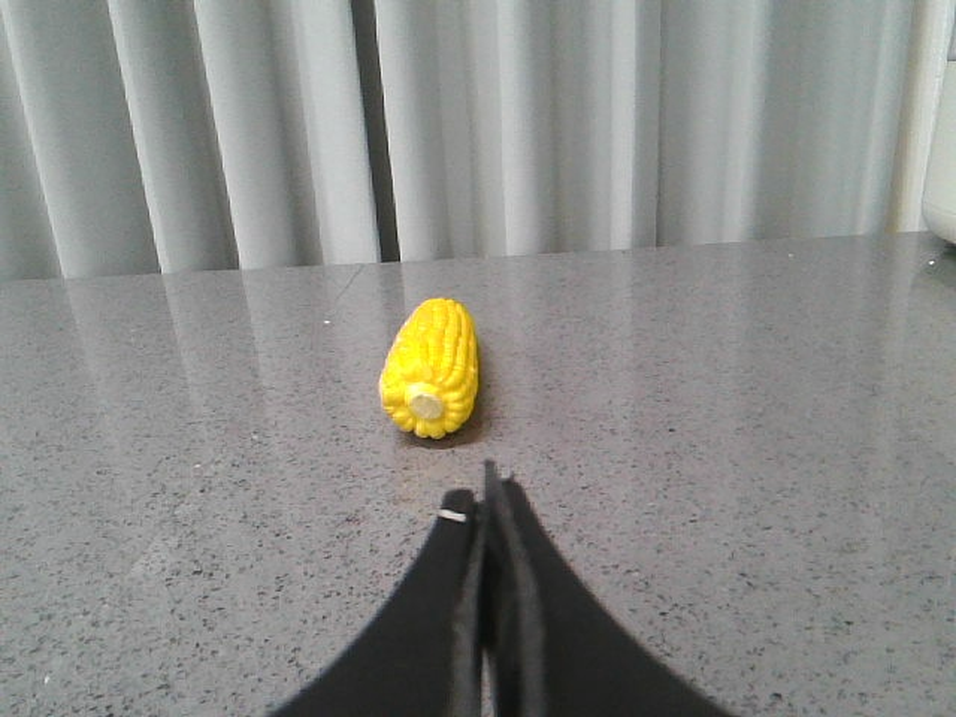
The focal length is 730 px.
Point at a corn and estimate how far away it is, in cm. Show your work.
Position in the image: (433, 368)
Edges: (383, 368), (480, 368)
Apparent span = 480 - 383 = 97 px
Actual span ~ 5.3 cm
Distance from the camera = focal length * actual span / apparent span = 730 * 5.3 / 97 = 39.9 cm
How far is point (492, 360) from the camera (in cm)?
48.8
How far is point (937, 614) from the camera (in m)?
0.244
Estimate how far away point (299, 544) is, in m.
0.306
